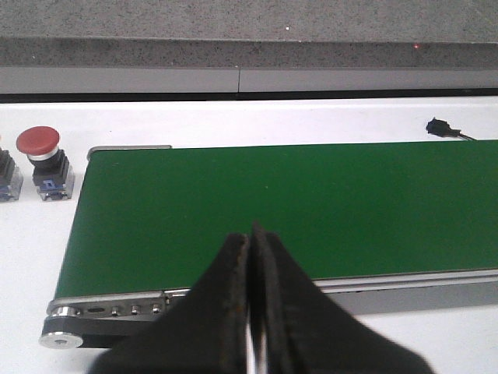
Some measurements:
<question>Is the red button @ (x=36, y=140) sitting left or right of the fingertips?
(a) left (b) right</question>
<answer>(a) left</answer>
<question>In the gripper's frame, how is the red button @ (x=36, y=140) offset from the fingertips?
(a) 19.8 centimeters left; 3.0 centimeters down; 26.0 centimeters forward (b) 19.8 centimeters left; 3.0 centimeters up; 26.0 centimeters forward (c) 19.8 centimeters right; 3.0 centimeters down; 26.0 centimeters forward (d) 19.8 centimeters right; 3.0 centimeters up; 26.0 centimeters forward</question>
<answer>(a) 19.8 centimeters left; 3.0 centimeters down; 26.0 centimeters forward</answer>
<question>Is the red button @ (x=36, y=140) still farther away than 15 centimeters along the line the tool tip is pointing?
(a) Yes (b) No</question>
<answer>(a) Yes</answer>
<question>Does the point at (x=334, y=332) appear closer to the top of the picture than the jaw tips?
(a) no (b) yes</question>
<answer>(a) no</answer>
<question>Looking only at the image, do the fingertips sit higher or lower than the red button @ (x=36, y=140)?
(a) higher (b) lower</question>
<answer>(b) lower</answer>
